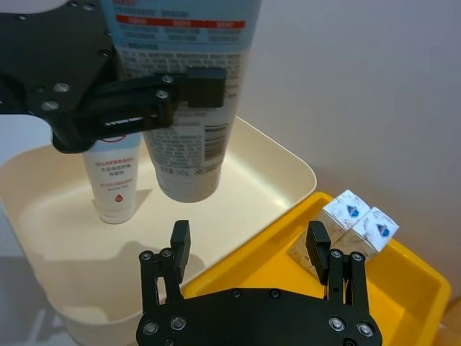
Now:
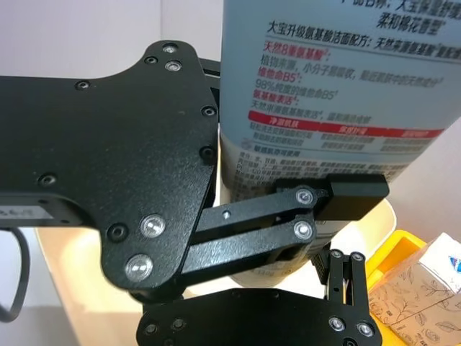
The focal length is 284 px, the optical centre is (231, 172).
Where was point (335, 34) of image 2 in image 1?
out of view
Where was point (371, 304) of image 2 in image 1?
[294, 252]
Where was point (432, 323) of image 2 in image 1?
hidden
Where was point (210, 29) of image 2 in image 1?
hidden
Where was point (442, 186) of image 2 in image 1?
[350, 154]
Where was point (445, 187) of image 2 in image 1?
[352, 155]
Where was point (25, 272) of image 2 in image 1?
out of view
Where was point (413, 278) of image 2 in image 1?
hidden
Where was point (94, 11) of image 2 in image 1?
out of view
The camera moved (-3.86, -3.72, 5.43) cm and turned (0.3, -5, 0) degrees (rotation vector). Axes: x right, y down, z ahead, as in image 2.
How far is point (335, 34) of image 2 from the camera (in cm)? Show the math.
In image 1: out of view, so can't triangulate
Depth ≈ 5.3 cm
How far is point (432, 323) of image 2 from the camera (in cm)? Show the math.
In image 1: hidden, so can't triangulate
Depth ≈ 26.0 cm
